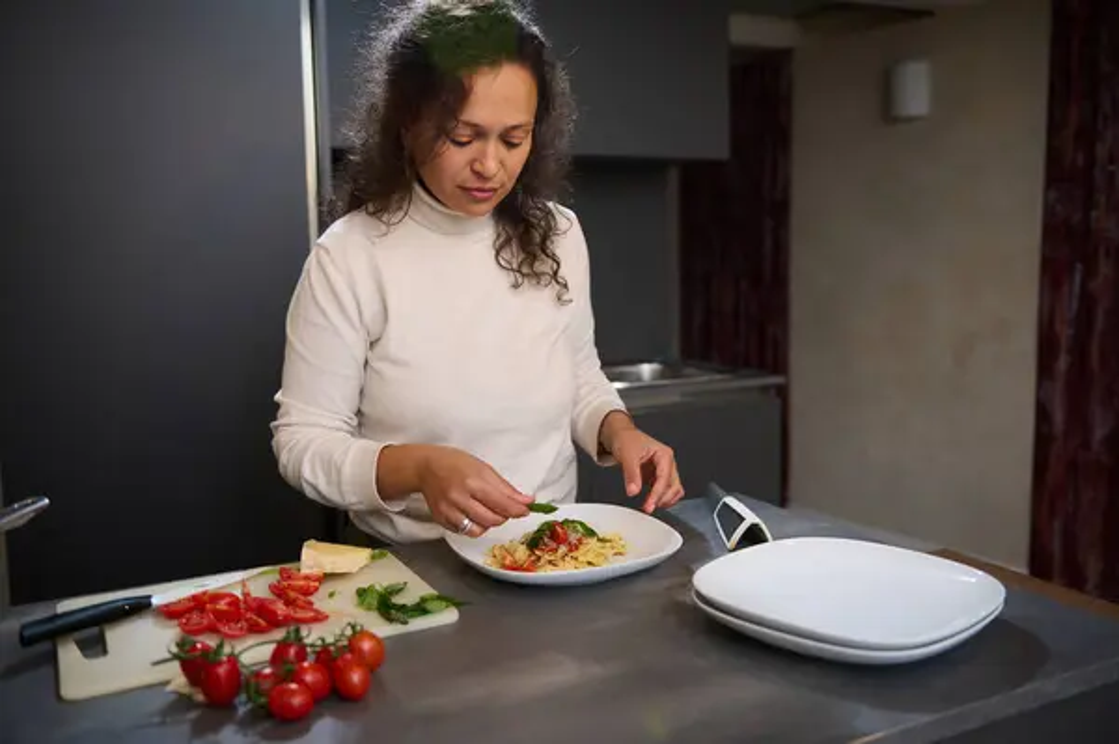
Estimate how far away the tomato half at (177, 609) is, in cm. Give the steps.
Endpoints: (159, 614), (198, 603)
Physical size ≈ 3.7 cm
Size in pixels = √((198 − 159)² + (614 − 603)²) = 41 px
Focal length ≈ 1000 px
Distance from the camera = focal length × physical size / size in pixels = 1000 × 3.7 / 41 = 90.2 cm
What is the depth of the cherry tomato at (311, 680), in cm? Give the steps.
Endpoints: (297, 664), (329, 694)
Physical size ≈ 3.3 cm
Size in pixels = √((329 − 297)² + (694 − 664)²) = 44 px
Distance from the camera = focal length × physical size / size in pixels = 1000 × 3.3 / 44 = 75.0 cm
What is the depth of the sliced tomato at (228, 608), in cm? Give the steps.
Endpoints: (207, 608), (243, 608)
Physical size ≈ 3.3 cm
Size in pixels = 243 − 207 = 36 px
Distance from the camera = focal length × physical size / size in pixels = 1000 × 3.3 / 36 = 91.7 cm
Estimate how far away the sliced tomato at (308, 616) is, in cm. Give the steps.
Endpoints: (287, 614), (328, 617)
Physical size ≈ 3.7 cm
Size in pixels = √((328 − 287)² + (617 − 614)²) = 41 px
Distance from the camera = focal length × physical size / size in pixels = 1000 × 3.7 / 41 = 90.2 cm
